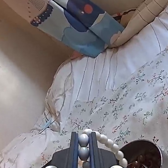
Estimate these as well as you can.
How far is the spot at [149, 13] from me, looking through this camera, in m? 0.707
Is it the case that the tin at [148, 159] is closer to the camera than the spot at [11, 116]? Yep.
Determine whether the spot at [106, 167] or the spot at [149, 17] is closer to the camera. spot at [106, 167]
Could you estimate how far the spot at [14, 106] is from the camera, in m? 0.946
